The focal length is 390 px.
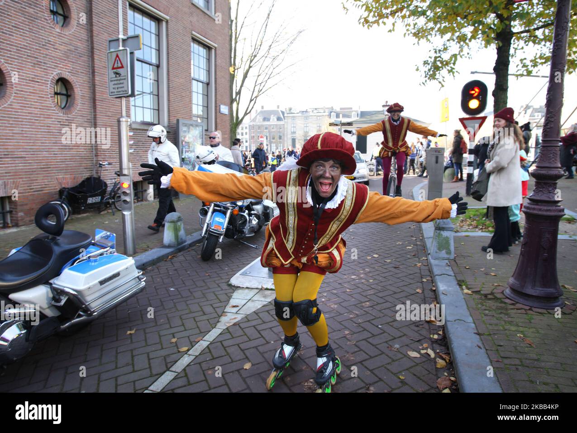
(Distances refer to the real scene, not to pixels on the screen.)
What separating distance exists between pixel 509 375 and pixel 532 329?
0.93 metres

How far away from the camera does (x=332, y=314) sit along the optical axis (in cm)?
406

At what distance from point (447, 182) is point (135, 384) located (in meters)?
16.5

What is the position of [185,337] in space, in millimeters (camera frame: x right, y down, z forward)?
(-969, 1136, 3633)

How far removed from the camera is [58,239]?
3.48 metres

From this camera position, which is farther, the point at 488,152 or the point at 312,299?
the point at 488,152

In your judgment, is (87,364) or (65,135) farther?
(65,135)

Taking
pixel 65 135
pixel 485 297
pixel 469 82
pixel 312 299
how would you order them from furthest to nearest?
1. pixel 65 135
2. pixel 469 82
3. pixel 485 297
4. pixel 312 299

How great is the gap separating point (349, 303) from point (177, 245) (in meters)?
3.41

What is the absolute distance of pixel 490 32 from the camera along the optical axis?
6761mm

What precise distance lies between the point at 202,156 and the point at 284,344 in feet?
13.4

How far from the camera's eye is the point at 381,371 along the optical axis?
9.94 ft

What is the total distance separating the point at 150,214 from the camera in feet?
31.8

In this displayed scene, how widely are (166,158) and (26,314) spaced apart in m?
5.14

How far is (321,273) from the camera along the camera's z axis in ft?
9.38

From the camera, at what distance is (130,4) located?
1113cm

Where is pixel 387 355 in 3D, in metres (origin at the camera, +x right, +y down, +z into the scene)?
(0.83, 1.17, 3.26)

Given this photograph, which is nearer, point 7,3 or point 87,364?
point 87,364

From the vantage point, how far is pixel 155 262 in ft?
19.3

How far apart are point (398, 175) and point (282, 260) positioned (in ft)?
20.2

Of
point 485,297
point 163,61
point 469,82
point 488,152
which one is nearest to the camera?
point 485,297

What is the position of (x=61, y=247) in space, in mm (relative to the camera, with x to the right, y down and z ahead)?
(-1997, 277, 3390)

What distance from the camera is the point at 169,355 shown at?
131 inches
